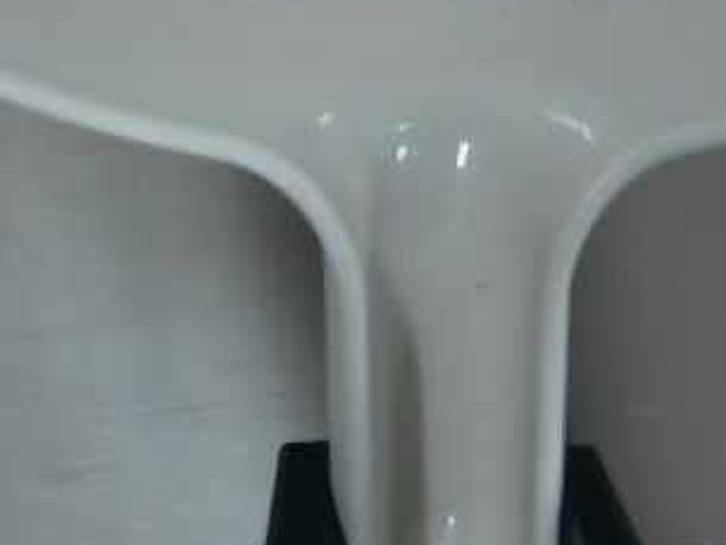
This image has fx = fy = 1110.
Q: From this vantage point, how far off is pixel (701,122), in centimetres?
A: 14.8 centimetres
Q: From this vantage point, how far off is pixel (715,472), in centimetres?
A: 35.6 centimetres
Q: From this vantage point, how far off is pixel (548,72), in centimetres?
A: 16.3 centimetres
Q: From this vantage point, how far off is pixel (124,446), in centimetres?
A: 34.7 centimetres
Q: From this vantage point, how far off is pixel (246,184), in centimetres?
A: 32.5 centimetres
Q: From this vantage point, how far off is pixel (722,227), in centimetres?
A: 33.2 centimetres
